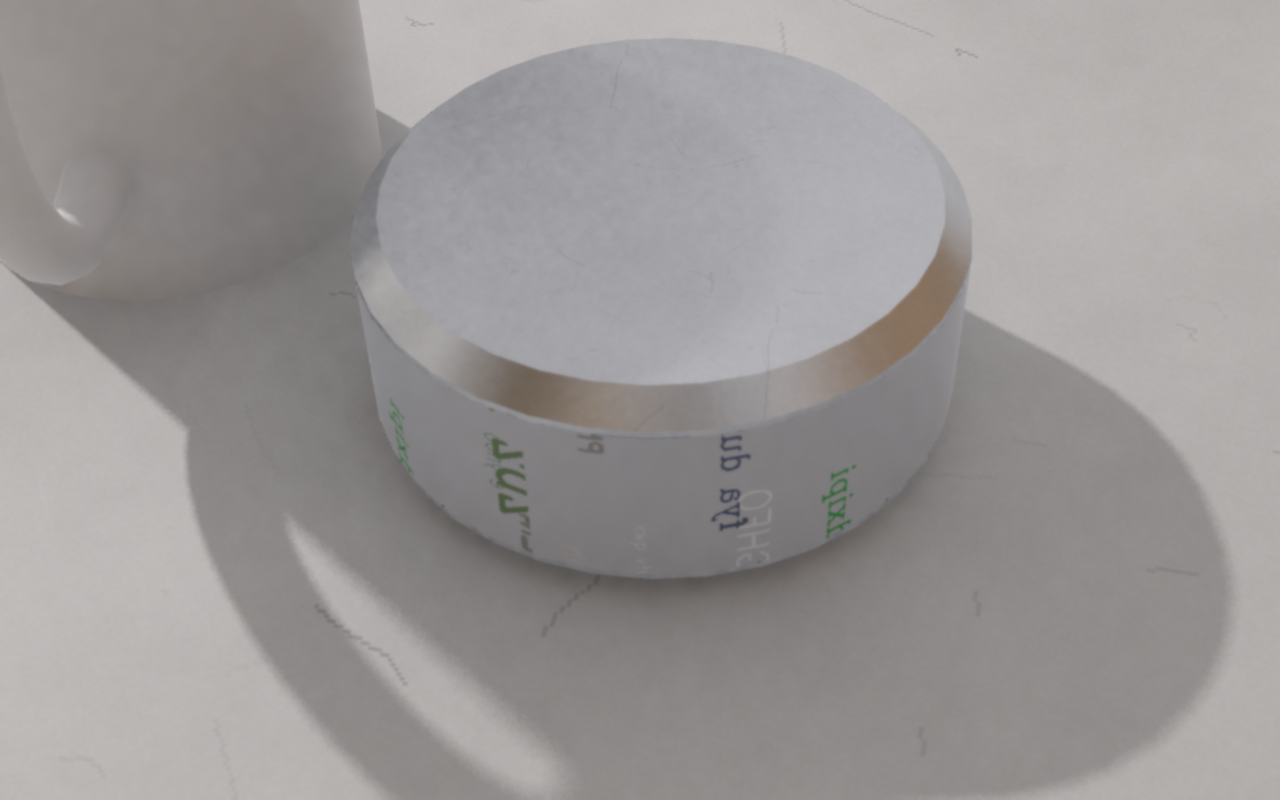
- closest between the can at column 662, row 305 and point column 1082, row 405: the can at column 662, row 305
- point column 675, row 109 observed depth: 247 mm
- d_depth(point column 965, row 374, point column 725, row 485): 44 mm
- point column 230, row 389 depth: 257 mm
- camera range to point column 682, row 200: 231 mm
